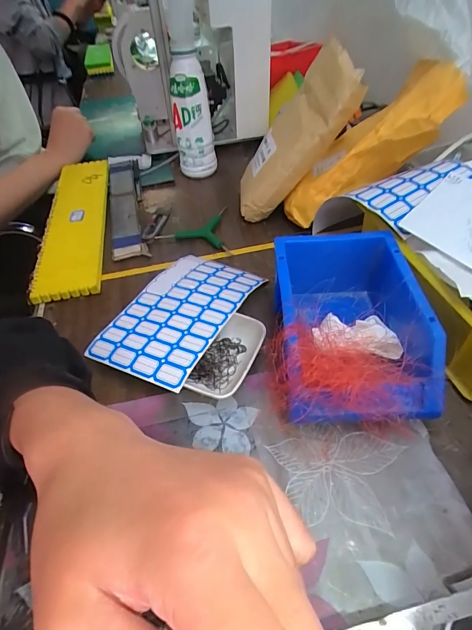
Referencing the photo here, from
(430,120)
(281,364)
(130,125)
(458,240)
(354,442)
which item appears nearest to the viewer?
(281,364)

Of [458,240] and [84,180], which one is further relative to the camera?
[84,180]

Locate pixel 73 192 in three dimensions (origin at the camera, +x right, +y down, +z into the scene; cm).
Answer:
(-28.9, -21.7, 62.3)

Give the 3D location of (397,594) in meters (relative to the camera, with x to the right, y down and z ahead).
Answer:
(0.105, 0.182, 0.228)

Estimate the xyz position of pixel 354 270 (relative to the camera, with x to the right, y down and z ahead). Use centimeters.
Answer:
(13.2, -4.9, 39.0)

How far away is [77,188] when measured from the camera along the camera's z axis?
0.625 meters

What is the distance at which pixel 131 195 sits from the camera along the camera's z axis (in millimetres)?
582

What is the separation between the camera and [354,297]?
0.410m

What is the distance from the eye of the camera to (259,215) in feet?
1.729

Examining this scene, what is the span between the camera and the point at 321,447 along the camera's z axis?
29.7 cm

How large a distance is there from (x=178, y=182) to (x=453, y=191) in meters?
0.459

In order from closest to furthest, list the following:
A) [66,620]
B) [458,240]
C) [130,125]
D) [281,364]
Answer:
[66,620]
[281,364]
[458,240]
[130,125]

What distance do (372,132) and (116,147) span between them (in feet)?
1.962

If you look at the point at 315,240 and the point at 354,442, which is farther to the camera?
the point at 315,240

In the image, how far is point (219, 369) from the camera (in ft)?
1.143

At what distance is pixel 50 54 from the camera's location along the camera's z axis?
1.267 meters

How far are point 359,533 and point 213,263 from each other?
327 mm

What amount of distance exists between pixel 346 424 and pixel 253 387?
0.089m

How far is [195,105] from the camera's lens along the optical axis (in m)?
0.584

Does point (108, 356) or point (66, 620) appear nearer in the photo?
point (66, 620)

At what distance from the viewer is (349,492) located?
273 millimetres

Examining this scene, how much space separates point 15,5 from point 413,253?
1626 mm

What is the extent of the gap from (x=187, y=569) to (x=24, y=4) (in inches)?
68.04
